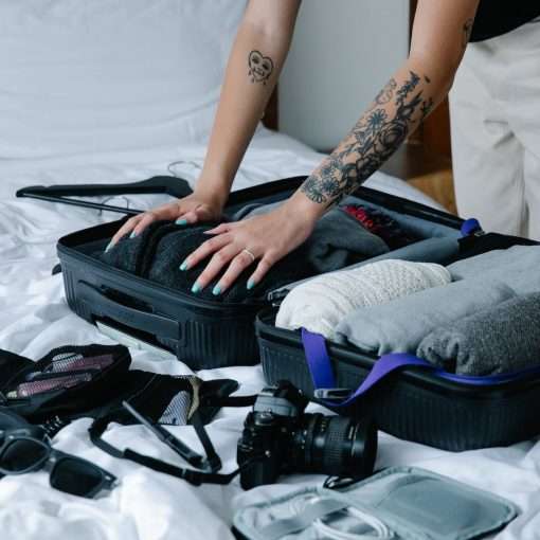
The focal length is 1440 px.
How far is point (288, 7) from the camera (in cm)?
246.0
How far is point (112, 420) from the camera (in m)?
1.854
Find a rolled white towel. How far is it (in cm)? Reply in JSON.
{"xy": [354, 293], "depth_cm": 190.9}
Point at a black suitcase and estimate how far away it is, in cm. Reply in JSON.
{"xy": [177, 307], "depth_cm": 201.6}
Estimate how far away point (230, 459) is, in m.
1.788
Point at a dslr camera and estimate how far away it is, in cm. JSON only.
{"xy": [301, 441], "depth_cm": 173.3}
